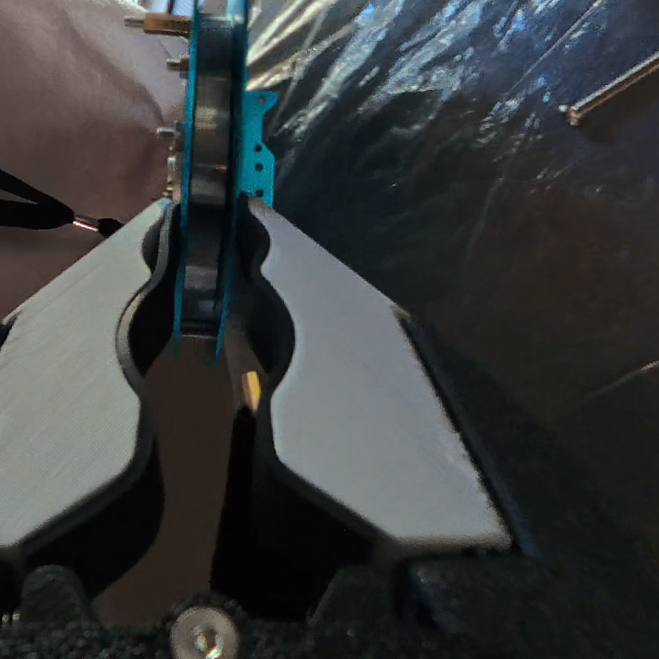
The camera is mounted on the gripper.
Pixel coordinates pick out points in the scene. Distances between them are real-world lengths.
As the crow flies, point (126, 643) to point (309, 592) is 5.6in.
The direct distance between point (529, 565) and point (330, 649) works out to 1.0in.
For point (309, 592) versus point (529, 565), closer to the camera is point (529, 565).
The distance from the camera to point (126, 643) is 2.1in.
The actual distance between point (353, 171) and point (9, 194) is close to 8.3in.
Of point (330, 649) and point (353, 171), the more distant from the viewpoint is point (353, 171).
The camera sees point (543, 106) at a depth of 6.1in.
